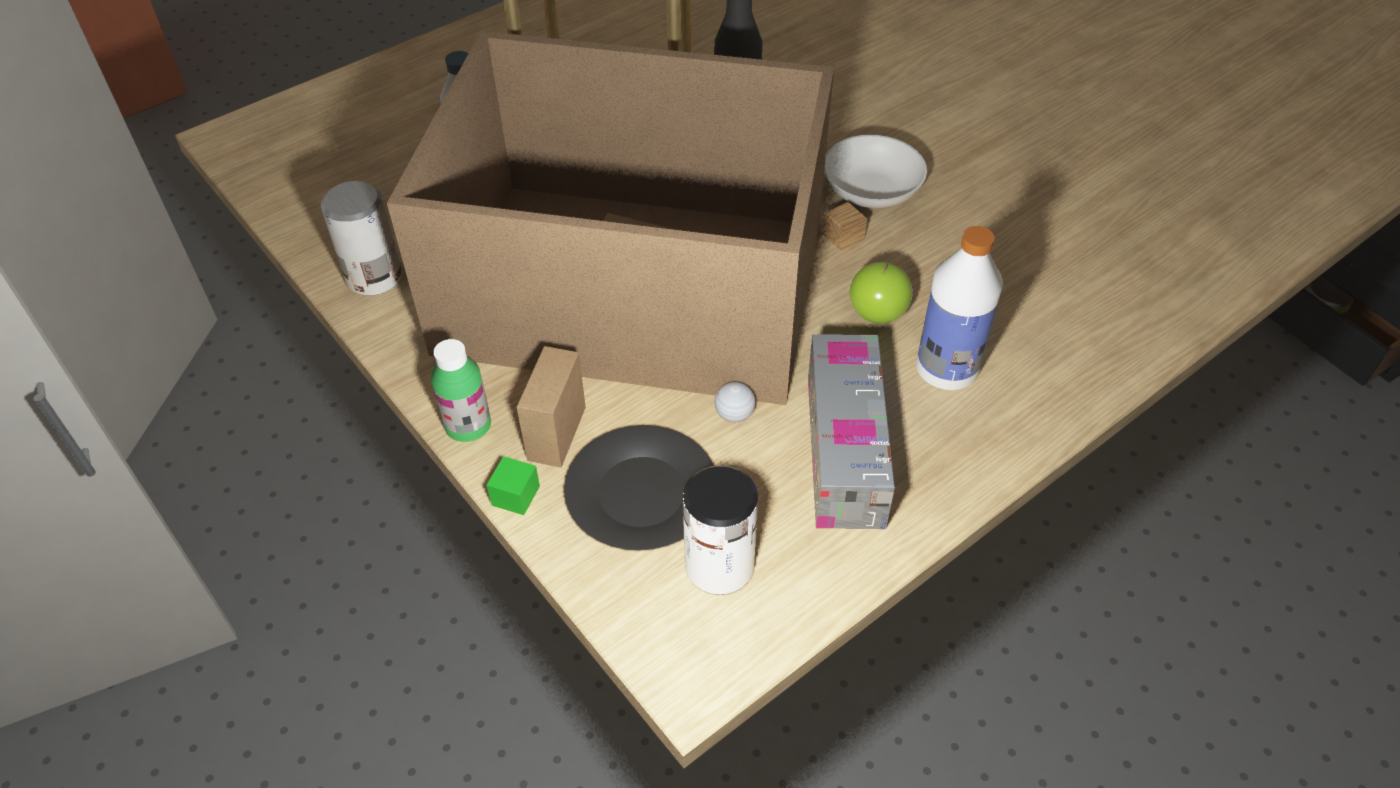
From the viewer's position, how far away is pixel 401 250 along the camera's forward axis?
1160mm

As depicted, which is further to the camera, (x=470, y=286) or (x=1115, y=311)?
(x=1115, y=311)

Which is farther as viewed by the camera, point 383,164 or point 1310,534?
point 1310,534

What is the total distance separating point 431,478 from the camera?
199.8 centimetres

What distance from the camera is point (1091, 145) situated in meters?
1.515

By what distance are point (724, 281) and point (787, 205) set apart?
0.324 m

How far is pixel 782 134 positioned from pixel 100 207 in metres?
1.188

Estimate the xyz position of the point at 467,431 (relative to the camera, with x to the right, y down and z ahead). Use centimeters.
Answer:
(-24.0, 3.9, 119.0)

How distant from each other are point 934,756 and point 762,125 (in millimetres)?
944

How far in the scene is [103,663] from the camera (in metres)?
1.702

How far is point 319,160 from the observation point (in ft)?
4.933

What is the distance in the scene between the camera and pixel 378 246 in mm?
1292

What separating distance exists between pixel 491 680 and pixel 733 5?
1.038 metres

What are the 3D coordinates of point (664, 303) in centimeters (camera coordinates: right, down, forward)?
(-3.5, -9.0, 114.8)

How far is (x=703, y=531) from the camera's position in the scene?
3.297 feet

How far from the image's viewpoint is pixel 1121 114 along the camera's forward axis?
155.8 centimetres

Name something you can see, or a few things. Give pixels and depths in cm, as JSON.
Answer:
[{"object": "plate", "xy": [633, 486], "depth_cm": 116.1}, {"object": "ball", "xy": [734, 402], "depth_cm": 118.7}]

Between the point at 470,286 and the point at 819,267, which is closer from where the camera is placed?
the point at 470,286
